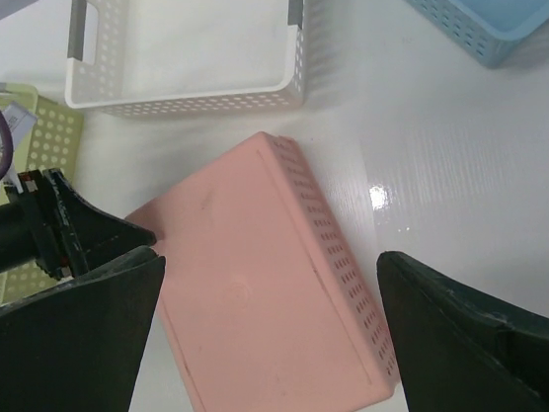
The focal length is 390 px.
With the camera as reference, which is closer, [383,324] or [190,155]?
[383,324]

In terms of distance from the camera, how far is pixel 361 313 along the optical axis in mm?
355

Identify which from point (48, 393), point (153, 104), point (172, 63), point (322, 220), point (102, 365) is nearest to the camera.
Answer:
point (48, 393)

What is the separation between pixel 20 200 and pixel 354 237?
0.317 m

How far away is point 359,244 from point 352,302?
86 mm

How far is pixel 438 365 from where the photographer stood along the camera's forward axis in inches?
3.73

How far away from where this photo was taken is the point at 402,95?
415 mm

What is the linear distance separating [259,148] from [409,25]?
0.219 metres

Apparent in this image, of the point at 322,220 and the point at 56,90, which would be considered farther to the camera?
the point at 56,90

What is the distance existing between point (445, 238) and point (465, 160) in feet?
0.268

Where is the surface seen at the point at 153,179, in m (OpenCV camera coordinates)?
(-0.161, -0.036, 0.516)

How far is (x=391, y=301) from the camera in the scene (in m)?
0.132

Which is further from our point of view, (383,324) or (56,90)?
(56,90)

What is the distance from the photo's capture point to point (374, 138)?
42.2 centimetres

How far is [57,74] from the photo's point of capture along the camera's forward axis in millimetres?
589

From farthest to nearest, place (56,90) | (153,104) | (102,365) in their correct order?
(56,90) → (153,104) → (102,365)

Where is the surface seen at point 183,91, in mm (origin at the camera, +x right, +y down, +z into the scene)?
(-120, -151, 510)

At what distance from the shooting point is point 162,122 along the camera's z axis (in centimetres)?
51.8

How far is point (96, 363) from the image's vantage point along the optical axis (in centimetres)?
9.5

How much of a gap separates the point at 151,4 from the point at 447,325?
1.911ft

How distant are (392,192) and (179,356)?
279mm

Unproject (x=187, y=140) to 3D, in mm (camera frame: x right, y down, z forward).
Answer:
(-113, -84, 502)

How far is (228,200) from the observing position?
38.3 centimetres
